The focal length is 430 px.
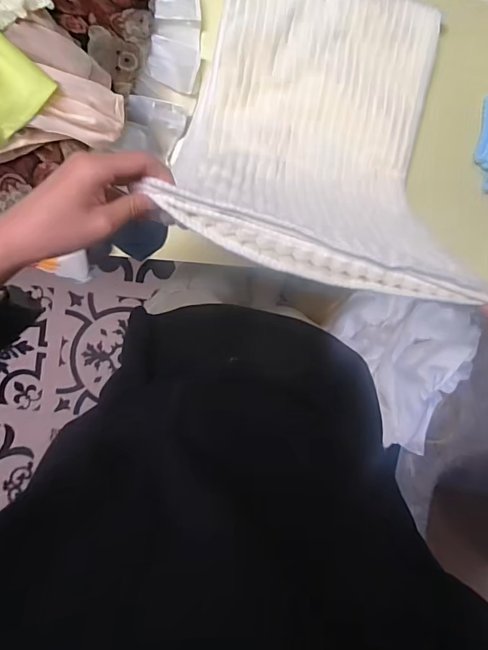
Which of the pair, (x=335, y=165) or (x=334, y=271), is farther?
(x=335, y=165)

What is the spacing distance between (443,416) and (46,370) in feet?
4.744

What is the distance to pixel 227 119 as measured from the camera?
0.635 m

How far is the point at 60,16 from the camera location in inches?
20.97

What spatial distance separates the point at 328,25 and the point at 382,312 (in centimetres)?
68.5

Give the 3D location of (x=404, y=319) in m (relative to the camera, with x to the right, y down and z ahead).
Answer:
(0.407, -0.022, 1.065)

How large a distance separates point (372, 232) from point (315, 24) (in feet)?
1.199

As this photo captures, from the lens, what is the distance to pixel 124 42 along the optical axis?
592 mm

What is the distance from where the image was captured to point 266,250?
0.379 metres

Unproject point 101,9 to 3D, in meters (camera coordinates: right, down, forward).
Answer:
(-0.212, -0.468, 0.579)

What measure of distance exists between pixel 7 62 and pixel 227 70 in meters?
0.297

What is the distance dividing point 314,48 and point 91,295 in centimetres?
112.0

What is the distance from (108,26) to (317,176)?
0.383m

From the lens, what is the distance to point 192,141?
61.4 cm

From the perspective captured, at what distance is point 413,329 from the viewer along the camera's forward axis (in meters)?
1.055

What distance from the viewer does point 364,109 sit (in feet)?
2.091

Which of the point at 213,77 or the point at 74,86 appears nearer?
the point at 74,86

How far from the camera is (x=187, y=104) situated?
64.8 centimetres

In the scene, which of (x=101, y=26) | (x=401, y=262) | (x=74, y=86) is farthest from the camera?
(x=101, y=26)

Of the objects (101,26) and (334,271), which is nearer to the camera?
(334,271)

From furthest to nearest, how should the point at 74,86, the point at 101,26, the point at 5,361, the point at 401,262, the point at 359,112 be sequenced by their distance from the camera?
the point at 5,361 → the point at 359,112 → the point at 101,26 → the point at 74,86 → the point at 401,262

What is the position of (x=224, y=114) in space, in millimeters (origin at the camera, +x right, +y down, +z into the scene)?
(-31, -334, 634)

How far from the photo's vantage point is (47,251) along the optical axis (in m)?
0.328
